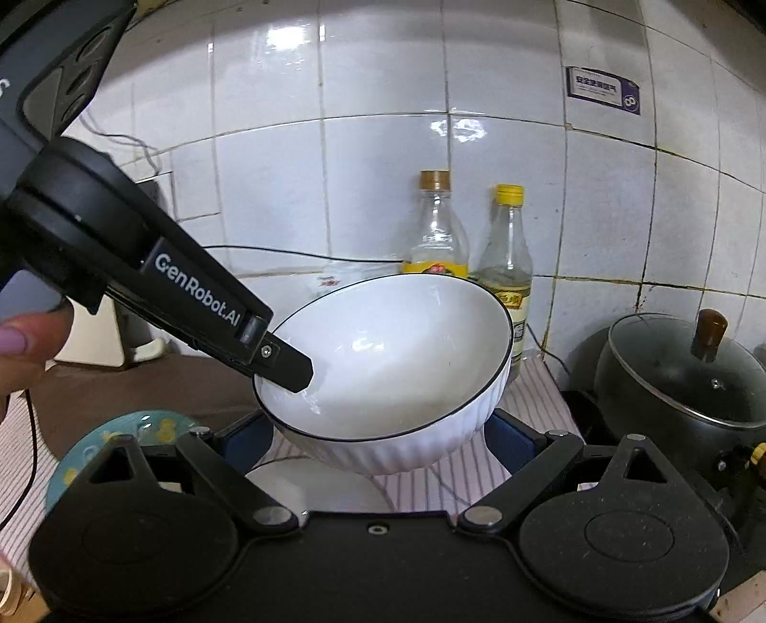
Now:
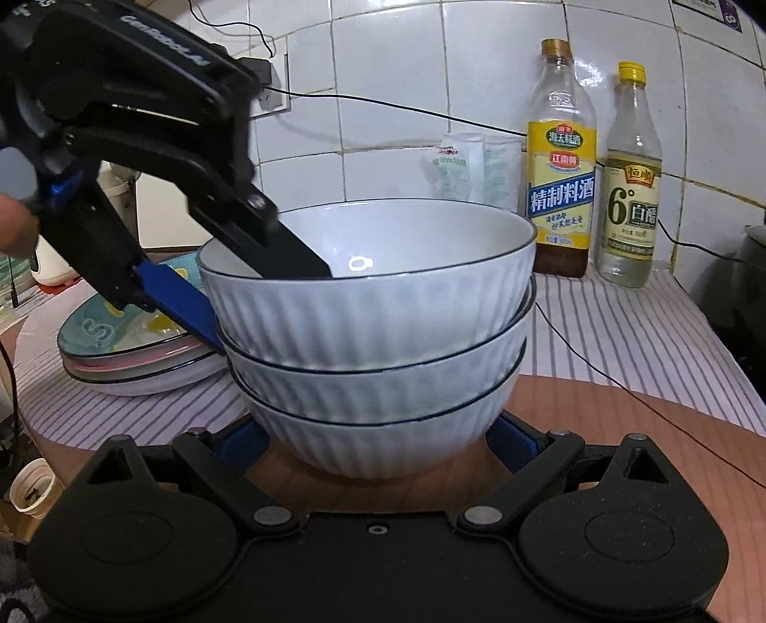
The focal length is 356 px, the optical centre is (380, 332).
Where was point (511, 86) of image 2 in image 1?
[389, 211]
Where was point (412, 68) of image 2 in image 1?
[293, 195]
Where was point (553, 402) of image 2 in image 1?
hidden
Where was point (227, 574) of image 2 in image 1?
on the gripper
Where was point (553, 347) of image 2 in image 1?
[427, 485]
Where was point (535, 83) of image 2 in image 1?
[413, 209]
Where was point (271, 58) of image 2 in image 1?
[156, 175]
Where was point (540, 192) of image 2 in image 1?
hidden
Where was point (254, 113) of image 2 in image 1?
hidden
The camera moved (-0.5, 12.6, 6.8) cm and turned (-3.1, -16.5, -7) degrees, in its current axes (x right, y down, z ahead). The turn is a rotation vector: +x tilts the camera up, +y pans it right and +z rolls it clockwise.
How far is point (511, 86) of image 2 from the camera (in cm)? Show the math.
Same point in image 1: (389, 211)
Lens distortion: too large to triangulate
Depth by eye ~ 32.3 cm
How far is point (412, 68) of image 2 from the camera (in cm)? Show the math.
Same point in image 1: (293, 195)
Lens distortion: too large to triangulate
Depth by eye ~ 35.3 cm
